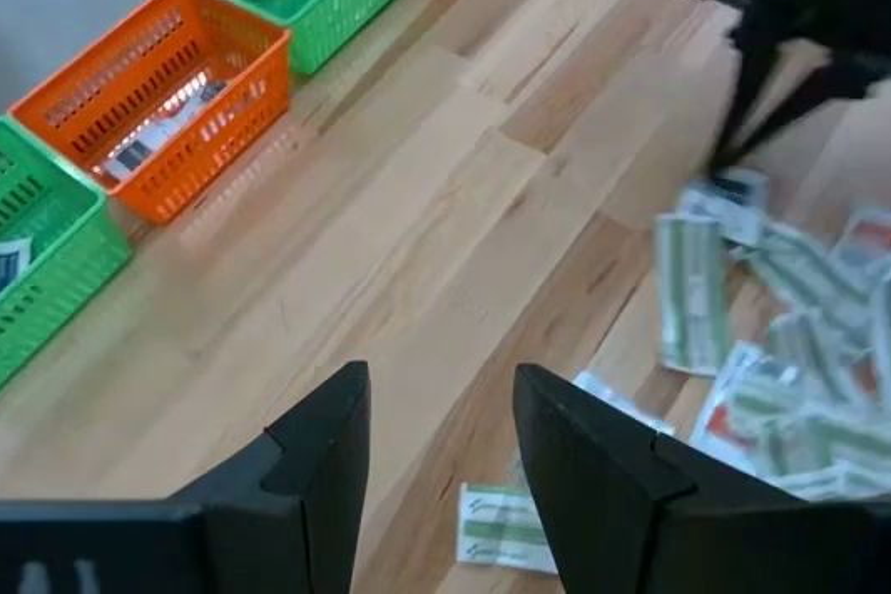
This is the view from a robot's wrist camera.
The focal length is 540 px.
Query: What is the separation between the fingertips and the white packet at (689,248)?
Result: 9.9 in from the fingertips.
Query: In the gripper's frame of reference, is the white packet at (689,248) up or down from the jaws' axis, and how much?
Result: Go 0.9 in down.
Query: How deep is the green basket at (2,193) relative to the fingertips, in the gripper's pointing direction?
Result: 9.7 in along the approach axis.
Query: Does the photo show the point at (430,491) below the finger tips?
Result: Yes.
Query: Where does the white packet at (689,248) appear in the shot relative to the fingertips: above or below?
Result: The white packet at (689,248) appears above the fingertips in the shot.
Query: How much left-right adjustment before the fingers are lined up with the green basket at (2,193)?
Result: From here, 10.4 in to the left.
